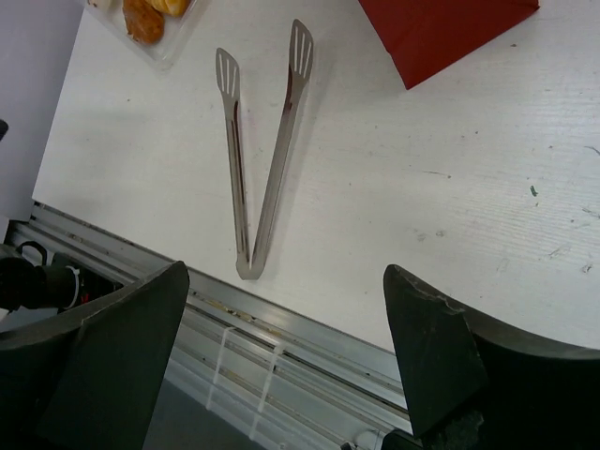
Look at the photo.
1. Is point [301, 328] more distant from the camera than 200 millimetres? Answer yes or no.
yes
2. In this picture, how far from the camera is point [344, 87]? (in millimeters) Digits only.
370
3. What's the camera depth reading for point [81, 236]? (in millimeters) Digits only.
610
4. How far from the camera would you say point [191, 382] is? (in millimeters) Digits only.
426
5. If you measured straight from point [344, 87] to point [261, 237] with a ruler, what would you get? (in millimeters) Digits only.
177
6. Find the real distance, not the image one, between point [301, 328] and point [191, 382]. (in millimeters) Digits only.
165
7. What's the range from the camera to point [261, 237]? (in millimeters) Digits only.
395
